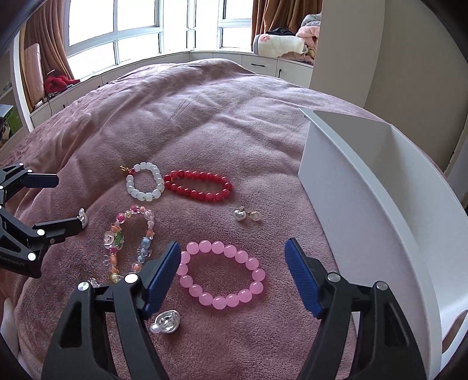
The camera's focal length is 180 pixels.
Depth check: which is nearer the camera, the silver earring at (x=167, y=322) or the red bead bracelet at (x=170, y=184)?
The silver earring.

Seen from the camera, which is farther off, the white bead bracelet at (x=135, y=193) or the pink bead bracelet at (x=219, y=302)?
The white bead bracelet.

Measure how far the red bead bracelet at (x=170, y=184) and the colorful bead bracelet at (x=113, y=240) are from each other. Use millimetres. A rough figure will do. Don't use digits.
Ninety-four millimetres.

